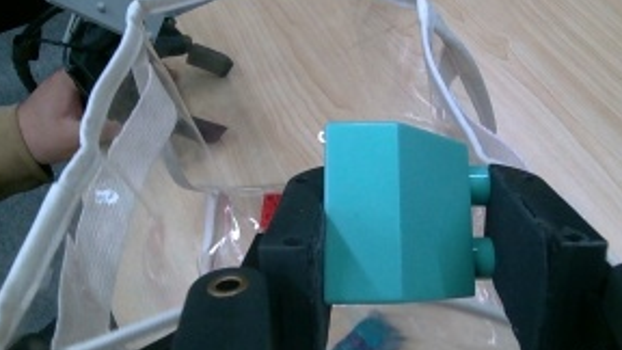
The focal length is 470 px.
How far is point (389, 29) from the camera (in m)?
0.49
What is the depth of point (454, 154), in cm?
9.9
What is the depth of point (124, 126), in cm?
26.2
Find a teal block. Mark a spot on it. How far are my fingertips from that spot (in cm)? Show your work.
Where the fingertips would meet: at (410, 196), depth ≈ 11.2 cm
Teal block: at (398, 212), depth ≈ 8.5 cm
Forward = object depth - fingertip depth = 8.5 - 11.2 = -2.7 cm
Right of the fingertips ≈ -0.4 cm
Down from the fingertips ≈ 0.1 cm
Distance = √(forward² + right² + down²) = √((-2.7)² + (-0.4)² + 0.1²) = 2.7 cm
